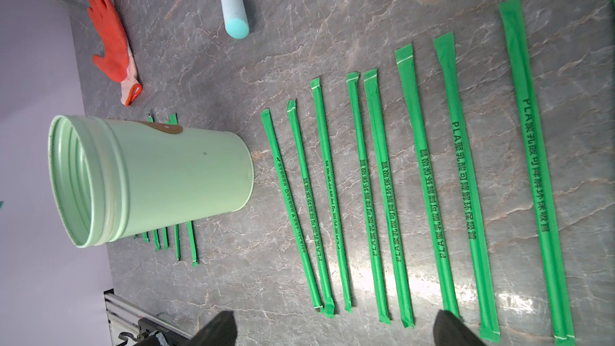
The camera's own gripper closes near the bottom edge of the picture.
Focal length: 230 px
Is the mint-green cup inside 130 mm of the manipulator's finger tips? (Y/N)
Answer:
N
